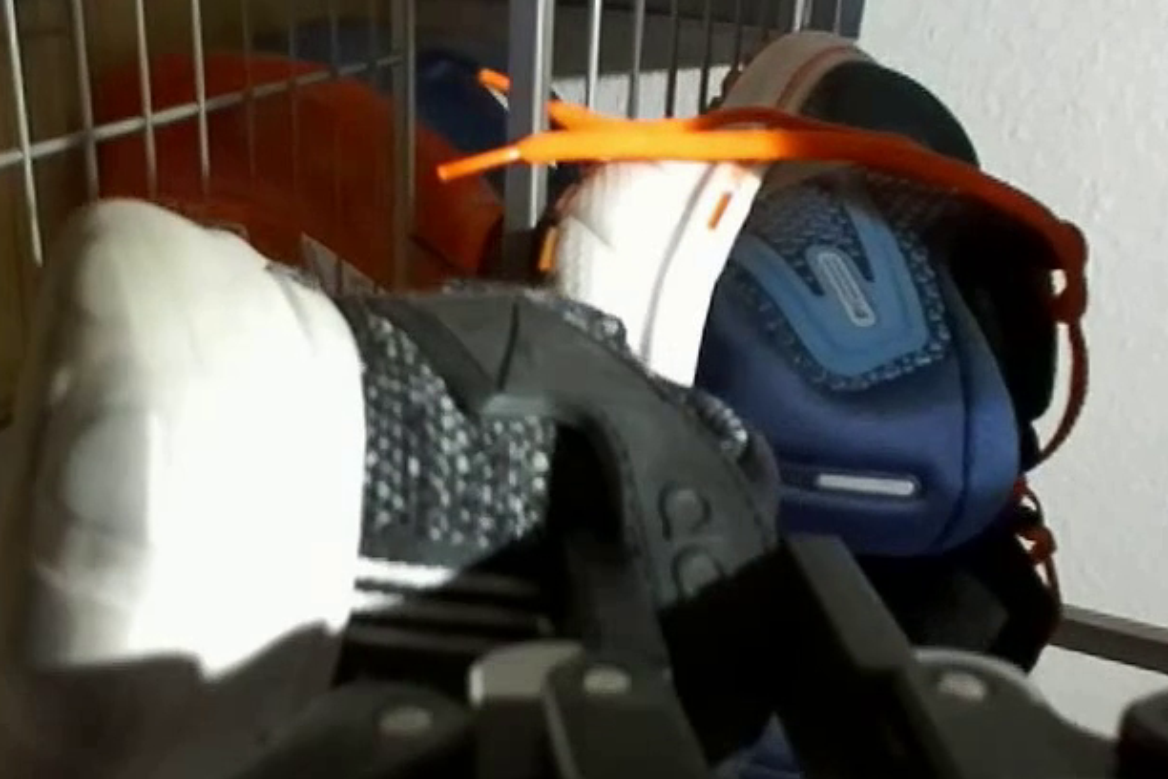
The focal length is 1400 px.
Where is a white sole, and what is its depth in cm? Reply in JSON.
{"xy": [174, 564], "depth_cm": 15.2}
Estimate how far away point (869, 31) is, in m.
0.91
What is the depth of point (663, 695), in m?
0.13
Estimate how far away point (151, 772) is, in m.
0.16
